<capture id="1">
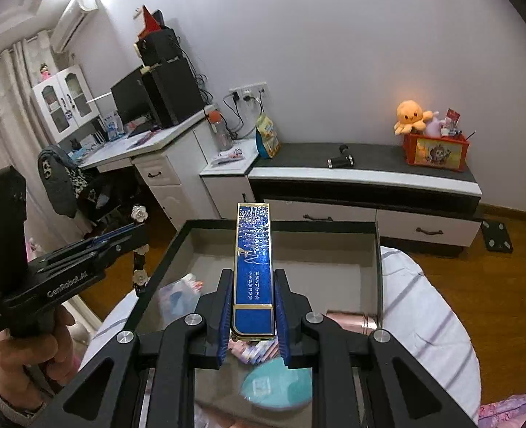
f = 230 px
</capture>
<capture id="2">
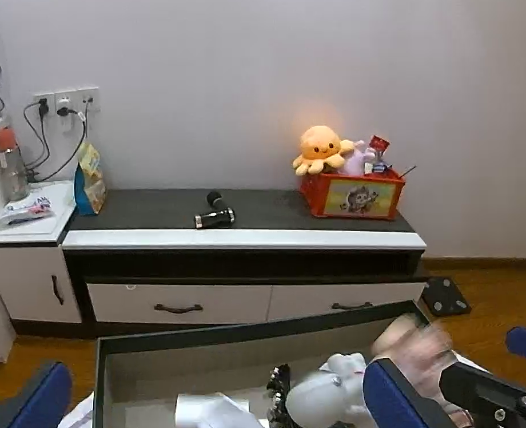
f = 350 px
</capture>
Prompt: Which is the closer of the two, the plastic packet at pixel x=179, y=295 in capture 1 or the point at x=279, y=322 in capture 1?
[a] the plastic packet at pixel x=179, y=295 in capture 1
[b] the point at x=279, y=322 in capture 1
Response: [b] the point at x=279, y=322 in capture 1

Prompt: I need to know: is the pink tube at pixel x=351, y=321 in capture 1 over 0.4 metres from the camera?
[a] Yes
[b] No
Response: [b] No

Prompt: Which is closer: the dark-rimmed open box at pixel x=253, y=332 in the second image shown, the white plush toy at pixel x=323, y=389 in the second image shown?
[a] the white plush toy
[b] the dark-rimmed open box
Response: [a] the white plush toy

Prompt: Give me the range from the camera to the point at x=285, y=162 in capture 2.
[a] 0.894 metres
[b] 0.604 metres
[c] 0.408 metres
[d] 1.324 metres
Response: [d] 1.324 metres

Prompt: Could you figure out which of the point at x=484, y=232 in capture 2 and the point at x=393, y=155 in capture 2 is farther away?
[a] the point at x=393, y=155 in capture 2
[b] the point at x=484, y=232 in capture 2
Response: [b] the point at x=484, y=232 in capture 2

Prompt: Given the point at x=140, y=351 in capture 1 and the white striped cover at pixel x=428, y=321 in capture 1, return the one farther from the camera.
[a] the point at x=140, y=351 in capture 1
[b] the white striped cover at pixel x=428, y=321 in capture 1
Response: [b] the white striped cover at pixel x=428, y=321 in capture 1

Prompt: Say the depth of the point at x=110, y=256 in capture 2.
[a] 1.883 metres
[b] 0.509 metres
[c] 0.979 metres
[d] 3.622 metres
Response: [c] 0.979 metres

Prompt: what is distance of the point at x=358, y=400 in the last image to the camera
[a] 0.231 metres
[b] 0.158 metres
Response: [a] 0.231 metres

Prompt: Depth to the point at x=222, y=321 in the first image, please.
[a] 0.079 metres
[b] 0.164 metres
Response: [a] 0.079 metres

